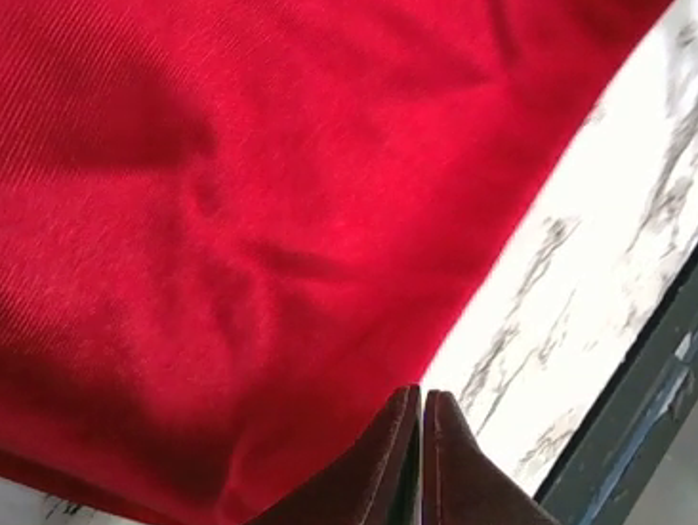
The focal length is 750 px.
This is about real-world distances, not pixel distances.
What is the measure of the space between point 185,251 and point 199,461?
0.042 m

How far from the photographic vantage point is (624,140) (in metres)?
0.246

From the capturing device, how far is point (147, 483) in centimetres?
13.7

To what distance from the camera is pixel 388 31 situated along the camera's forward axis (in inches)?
5.90

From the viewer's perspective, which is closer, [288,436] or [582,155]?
[288,436]

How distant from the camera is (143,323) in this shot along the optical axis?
0.127m

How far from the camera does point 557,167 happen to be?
218 mm

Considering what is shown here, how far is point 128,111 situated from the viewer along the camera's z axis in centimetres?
11.5

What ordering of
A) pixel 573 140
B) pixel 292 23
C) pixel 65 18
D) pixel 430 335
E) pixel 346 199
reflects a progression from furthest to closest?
1. pixel 573 140
2. pixel 430 335
3. pixel 346 199
4. pixel 292 23
5. pixel 65 18

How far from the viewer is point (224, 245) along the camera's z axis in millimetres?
135

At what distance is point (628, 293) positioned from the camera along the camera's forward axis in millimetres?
297

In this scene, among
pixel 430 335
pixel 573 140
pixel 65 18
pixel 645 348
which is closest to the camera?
pixel 65 18

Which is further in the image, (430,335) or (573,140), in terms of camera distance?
(573,140)

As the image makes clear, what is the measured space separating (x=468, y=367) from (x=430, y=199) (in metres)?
0.067

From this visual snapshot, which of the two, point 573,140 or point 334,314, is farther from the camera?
point 573,140

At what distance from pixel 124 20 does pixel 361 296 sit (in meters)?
0.076

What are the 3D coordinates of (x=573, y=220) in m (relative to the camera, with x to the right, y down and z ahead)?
(0.073, -0.014, 0.237)

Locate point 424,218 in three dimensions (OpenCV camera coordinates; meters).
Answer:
(0.018, -0.010, 0.175)

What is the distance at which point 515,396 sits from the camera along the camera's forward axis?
253 millimetres

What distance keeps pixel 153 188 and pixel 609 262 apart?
19.8cm

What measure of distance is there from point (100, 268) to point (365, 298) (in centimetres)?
6.3

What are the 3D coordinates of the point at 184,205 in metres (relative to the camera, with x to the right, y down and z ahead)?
(-0.026, -0.009, 0.127)

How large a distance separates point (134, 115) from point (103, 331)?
3.3 cm
